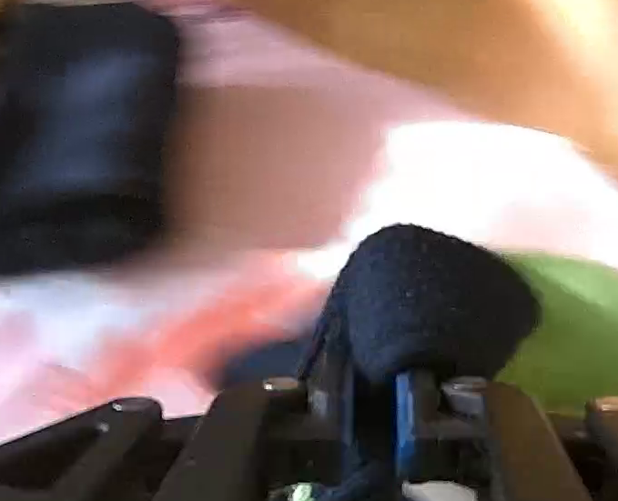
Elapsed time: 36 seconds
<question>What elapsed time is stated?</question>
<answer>36 seconds</answer>
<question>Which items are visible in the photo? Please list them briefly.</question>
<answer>Gripper jaws, dark items, colourful cloth</answer>
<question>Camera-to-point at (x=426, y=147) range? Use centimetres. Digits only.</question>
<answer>41.8</answer>
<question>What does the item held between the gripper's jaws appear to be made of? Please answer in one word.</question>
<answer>Fabric</answer>
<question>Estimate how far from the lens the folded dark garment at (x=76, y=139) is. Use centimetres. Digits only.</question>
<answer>38.2</answer>
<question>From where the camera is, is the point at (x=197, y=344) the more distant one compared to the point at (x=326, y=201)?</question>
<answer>nope</answer>
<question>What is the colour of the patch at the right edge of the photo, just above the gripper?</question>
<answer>The patch is green.</answer>
